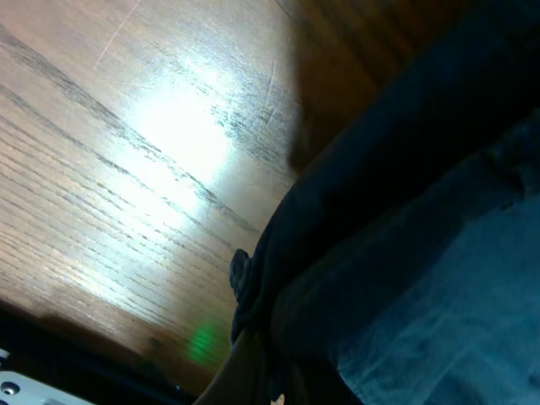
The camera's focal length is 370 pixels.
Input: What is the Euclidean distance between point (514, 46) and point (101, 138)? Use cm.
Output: 15.3 cm
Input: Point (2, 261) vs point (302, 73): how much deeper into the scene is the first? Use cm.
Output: 5.3 cm
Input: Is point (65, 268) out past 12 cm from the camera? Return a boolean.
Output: true
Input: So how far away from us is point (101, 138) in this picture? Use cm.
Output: 14.6 cm
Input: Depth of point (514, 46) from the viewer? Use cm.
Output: 11.8 cm
